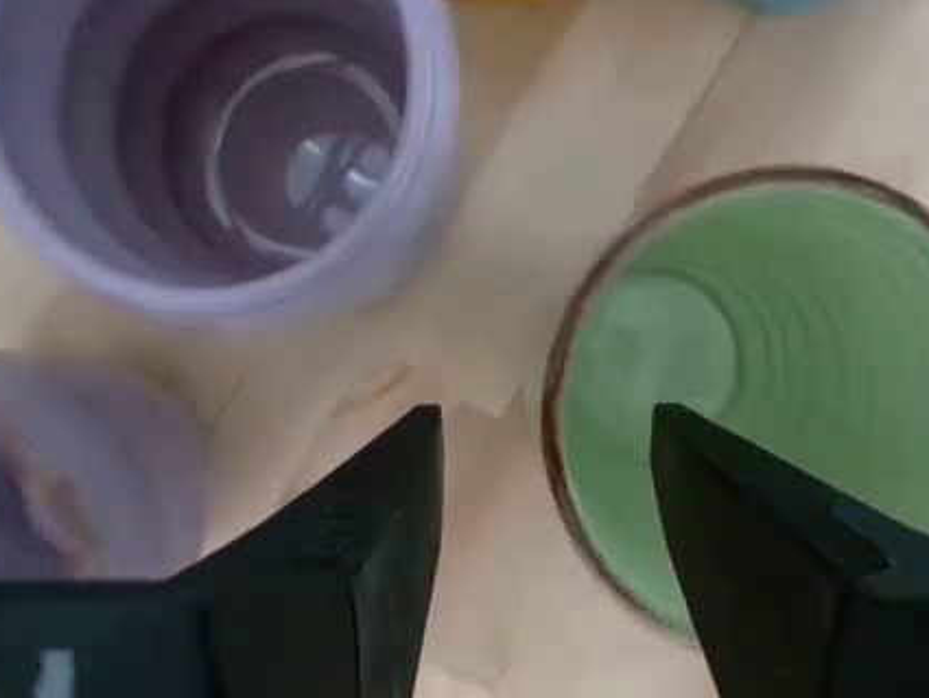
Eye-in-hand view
In a 1x2 grid whose cells are indexed by increasing x, which cell contains the green mug located at x=724, y=333, column 1 or column 0? column 1
If the green mug located at x=724, y=333 were moved to the opposite side of the gripper, would it then be to the right of the gripper from the camera's view? no
